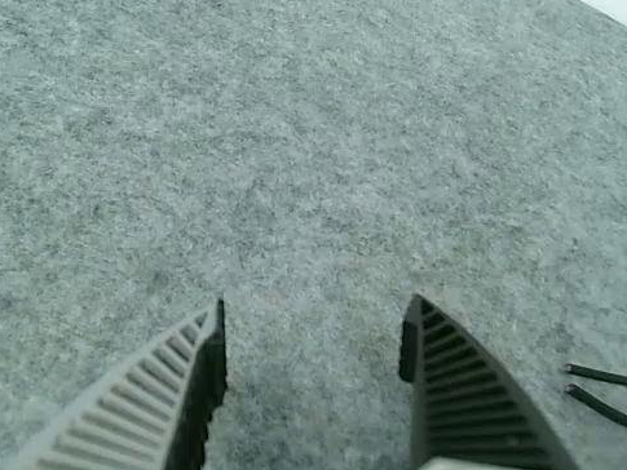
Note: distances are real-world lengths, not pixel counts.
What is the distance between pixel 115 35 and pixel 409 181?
0.14 m

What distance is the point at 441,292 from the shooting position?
0.23 meters

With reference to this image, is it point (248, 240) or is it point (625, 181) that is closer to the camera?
point (248, 240)

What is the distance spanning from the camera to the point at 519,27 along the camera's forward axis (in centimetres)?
35.6

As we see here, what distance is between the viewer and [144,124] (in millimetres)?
229

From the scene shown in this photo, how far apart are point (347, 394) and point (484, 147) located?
0.486 ft

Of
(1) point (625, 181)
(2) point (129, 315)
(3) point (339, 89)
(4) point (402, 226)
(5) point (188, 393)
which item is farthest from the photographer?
(1) point (625, 181)

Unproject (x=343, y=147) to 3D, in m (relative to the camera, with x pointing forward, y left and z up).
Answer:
(0.256, -0.013, 0.038)

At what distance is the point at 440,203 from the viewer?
257 mm

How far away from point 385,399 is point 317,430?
0.090ft

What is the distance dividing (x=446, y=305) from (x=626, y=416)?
7.6 cm

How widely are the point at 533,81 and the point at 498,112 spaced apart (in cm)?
4.3

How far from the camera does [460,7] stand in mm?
348

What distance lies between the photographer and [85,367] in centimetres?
17.6

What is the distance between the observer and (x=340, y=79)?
10.99 inches

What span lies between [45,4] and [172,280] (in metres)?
0.14

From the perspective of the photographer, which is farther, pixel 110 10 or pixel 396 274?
pixel 110 10

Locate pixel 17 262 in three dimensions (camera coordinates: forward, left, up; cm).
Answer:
(18.6, 9.6, -0.9)

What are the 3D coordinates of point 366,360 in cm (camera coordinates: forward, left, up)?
(20.7, -1.8, -4.4)

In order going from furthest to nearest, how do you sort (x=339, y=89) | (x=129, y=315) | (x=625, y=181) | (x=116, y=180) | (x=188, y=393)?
(x=625, y=181)
(x=339, y=89)
(x=116, y=180)
(x=129, y=315)
(x=188, y=393)

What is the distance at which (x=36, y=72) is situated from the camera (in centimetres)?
22.6

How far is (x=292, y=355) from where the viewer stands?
0.20m
